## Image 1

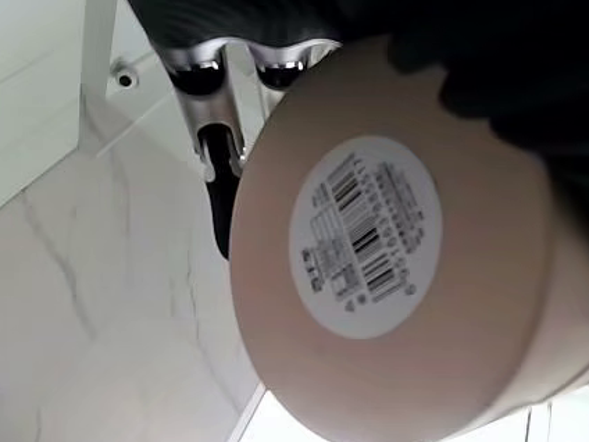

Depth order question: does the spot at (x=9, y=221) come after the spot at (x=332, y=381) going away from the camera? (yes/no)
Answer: yes
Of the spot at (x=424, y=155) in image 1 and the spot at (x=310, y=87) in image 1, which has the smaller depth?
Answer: That's the spot at (x=424, y=155) in image 1.
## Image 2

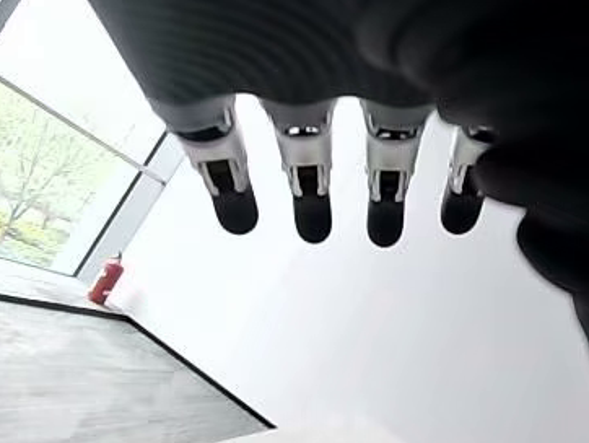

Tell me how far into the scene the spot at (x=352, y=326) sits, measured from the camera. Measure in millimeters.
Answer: About 2115 millimeters from the camera.
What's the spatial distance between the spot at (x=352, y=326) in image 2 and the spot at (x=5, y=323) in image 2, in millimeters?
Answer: It comes to 1238 millimeters.
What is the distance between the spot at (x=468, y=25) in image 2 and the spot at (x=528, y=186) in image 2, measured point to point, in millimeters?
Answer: Looks like 19 millimeters.
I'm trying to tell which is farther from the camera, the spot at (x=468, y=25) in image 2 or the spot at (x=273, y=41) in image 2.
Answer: That would be the spot at (x=273, y=41) in image 2.
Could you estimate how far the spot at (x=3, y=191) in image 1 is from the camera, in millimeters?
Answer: Its depth is about 1309 millimeters.
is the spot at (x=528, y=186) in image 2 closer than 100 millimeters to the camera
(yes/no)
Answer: yes
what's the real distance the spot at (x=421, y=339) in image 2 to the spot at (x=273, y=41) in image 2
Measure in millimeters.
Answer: My estimate is 1987 millimeters.
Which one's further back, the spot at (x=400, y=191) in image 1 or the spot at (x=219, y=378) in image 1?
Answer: Looks like the spot at (x=219, y=378) in image 1.
